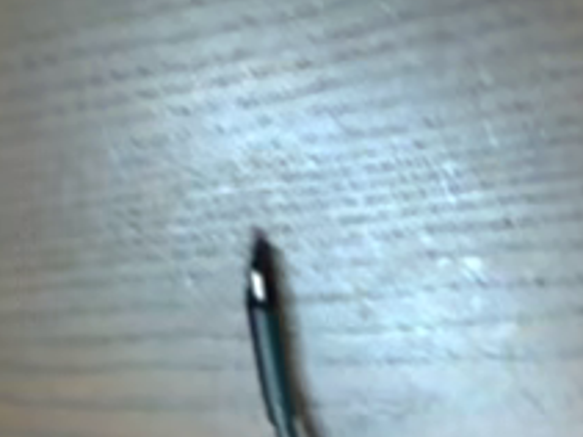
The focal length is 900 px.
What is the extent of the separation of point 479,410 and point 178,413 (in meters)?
0.067

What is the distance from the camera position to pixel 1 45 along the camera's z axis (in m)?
0.164

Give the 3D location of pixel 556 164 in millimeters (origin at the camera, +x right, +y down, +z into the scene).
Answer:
(48, -10, 172)

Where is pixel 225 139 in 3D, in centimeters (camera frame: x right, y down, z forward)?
(-1.3, -1.5, 17.3)

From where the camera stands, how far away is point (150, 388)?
21.0cm

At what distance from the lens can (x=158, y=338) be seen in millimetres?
201

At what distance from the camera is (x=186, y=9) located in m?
0.158

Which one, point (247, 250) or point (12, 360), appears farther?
point (12, 360)

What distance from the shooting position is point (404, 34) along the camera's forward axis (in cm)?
15.9

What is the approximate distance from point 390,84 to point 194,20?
0.123ft

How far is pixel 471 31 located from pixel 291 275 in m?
0.062

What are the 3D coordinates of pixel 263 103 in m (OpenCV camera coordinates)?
(-0.006, -0.022, 0.168)

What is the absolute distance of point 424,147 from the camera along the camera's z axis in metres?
0.171

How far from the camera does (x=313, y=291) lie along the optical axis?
19.2cm

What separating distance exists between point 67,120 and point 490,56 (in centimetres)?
8.0

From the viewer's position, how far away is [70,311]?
7.83 inches

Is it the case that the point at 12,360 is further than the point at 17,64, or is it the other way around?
the point at 12,360

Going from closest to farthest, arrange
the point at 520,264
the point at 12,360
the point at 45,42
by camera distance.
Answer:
the point at 45,42 < the point at 520,264 < the point at 12,360

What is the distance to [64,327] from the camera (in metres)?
0.202

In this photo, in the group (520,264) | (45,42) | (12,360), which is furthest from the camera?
(12,360)

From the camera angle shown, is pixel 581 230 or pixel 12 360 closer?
pixel 581 230

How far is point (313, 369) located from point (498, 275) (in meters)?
0.046

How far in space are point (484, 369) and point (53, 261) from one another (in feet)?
0.309
